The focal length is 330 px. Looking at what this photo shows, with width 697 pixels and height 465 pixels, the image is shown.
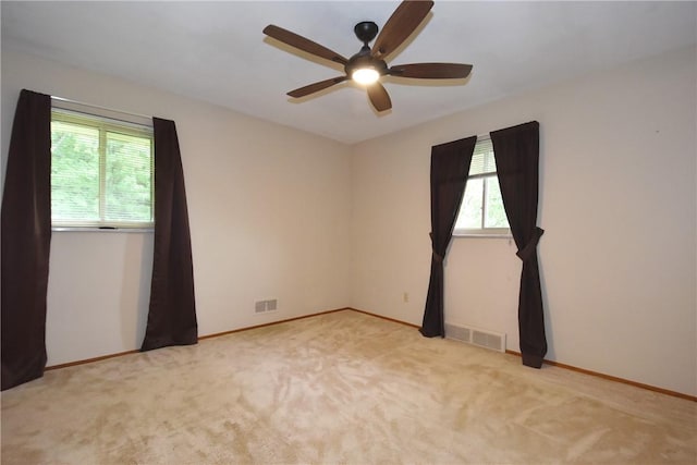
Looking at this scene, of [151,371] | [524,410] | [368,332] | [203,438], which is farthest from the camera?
[368,332]

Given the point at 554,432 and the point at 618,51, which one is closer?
the point at 554,432

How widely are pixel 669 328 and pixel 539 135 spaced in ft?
6.14

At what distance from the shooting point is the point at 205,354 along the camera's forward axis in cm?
313

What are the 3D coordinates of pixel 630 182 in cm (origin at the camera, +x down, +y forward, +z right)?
(-41, 264, 228)

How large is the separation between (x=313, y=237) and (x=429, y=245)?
164cm

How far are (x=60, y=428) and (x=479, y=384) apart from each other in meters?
2.82

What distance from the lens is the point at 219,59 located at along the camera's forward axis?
106 inches

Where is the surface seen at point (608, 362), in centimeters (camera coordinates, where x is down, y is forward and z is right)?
(108, 271, 217)

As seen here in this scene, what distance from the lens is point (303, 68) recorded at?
9.21 feet

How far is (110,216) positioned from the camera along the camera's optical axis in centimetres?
307

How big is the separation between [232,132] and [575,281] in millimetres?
3856

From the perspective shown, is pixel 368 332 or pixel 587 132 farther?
pixel 368 332

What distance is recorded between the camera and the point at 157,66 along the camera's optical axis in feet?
9.34

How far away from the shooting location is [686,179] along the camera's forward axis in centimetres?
240

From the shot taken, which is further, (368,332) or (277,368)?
(368,332)

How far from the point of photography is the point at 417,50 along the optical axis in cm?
252

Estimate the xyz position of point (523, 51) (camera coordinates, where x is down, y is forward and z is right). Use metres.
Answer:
(-1.41, 2.54, 1.36)

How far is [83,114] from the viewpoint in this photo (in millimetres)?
2912

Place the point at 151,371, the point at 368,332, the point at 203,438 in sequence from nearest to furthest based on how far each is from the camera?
1. the point at 203,438
2. the point at 151,371
3. the point at 368,332

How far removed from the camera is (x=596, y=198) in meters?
2.79

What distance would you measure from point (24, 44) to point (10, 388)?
8.60 ft

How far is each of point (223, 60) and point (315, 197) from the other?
88.7 inches
